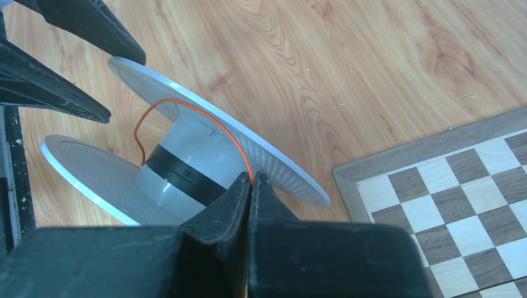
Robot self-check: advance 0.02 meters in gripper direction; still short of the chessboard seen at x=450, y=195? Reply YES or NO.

YES

